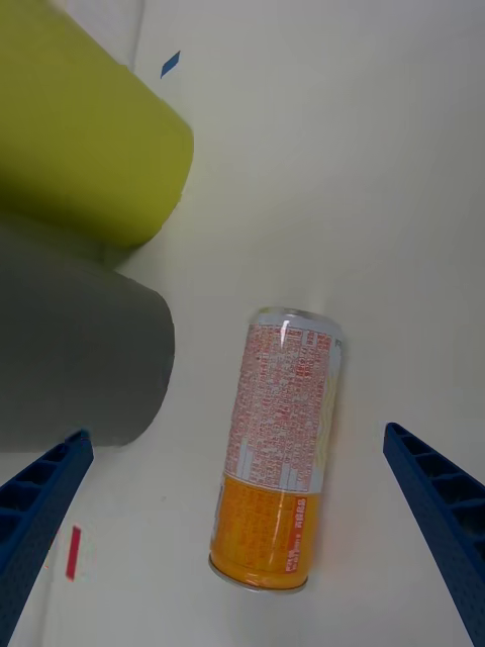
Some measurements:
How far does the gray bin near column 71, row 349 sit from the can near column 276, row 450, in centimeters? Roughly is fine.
Around 17 centimeters
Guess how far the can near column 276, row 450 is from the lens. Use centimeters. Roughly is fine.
Around 19 centimeters
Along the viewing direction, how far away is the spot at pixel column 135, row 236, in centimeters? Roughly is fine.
Around 41 centimeters
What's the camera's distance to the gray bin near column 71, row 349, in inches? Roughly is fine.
Around 11 inches
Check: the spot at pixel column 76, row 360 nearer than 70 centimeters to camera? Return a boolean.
True
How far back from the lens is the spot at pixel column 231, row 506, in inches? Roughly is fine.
Around 8 inches
